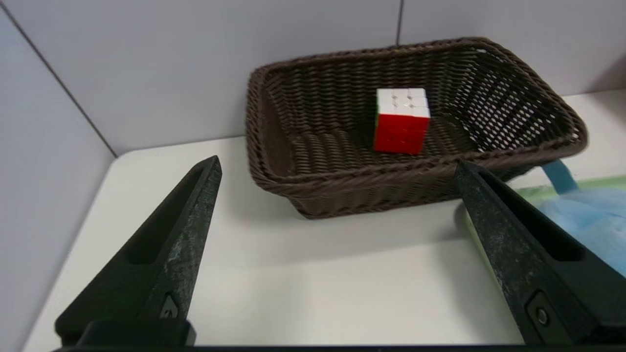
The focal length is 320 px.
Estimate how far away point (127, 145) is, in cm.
45.3
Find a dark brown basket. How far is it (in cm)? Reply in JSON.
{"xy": [505, 125], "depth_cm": 35.0}
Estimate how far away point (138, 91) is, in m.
0.396
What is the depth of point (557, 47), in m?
0.407
